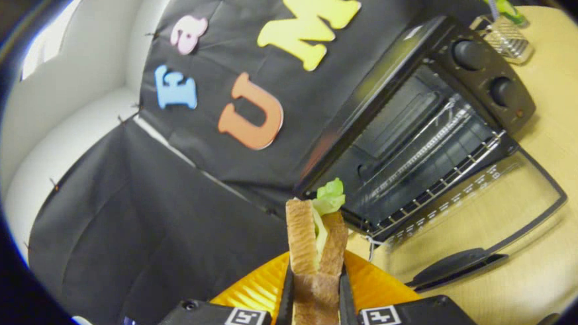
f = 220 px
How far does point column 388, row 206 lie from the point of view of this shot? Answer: 33.8 cm
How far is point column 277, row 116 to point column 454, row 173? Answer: 68.2 cm
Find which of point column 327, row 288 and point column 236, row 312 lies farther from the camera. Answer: point column 327, row 288
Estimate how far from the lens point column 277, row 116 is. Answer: 82.6 cm
